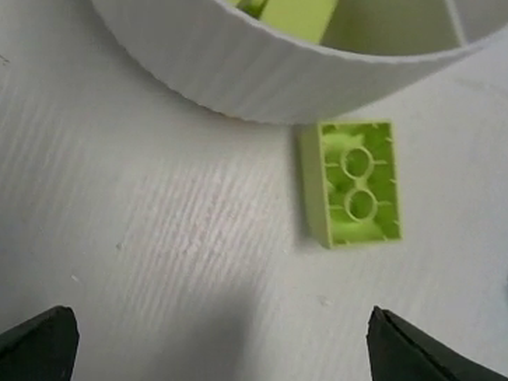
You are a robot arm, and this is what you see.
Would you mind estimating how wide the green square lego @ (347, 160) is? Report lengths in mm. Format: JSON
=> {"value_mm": 35}
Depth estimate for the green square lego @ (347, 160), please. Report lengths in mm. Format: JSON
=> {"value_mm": 217}
